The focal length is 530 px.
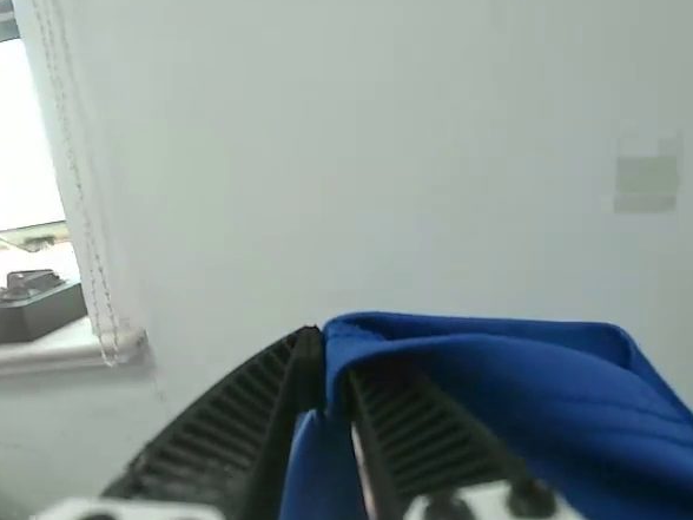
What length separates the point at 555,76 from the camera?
0.502m

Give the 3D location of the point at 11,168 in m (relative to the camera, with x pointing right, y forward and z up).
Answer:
(-0.471, 0.755, 0.129)

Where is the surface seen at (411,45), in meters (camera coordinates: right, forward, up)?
(0.063, 0.512, 0.207)

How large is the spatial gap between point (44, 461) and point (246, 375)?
70.8 cm

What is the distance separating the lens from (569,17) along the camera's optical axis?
0.489 meters

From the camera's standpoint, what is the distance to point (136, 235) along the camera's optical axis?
587mm

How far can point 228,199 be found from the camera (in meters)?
0.566

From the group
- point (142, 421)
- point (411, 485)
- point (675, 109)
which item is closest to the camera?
point (411, 485)

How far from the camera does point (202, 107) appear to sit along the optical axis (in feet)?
1.800

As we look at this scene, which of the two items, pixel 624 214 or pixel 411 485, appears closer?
pixel 411 485

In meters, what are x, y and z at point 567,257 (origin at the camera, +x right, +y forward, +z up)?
(0.224, 0.537, 0.002)

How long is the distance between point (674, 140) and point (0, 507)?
0.913 meters

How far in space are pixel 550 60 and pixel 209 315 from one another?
43.9 cm

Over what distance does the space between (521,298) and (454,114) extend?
20.1cm

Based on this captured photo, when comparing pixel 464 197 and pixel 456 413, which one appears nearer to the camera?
pixel 456 413

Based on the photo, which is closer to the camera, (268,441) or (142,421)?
(268,441)

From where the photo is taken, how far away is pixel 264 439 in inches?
3.72

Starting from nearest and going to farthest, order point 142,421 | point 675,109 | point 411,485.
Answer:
point 411,485, point 675,109, point 142,421

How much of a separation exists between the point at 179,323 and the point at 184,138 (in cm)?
20.5

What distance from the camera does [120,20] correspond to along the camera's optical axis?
0.542 m

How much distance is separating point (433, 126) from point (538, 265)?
178 mm

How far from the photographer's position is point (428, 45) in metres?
0.510

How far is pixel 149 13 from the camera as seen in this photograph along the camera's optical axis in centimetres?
53.7
